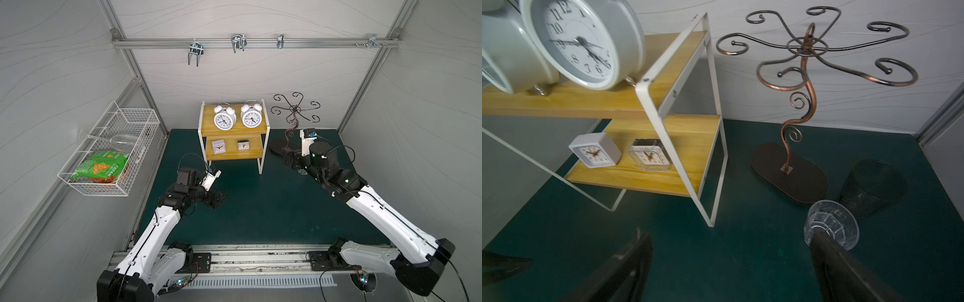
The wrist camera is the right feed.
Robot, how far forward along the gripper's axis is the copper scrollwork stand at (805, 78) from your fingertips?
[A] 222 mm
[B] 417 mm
A
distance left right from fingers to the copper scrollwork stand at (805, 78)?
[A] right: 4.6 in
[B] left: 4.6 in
A
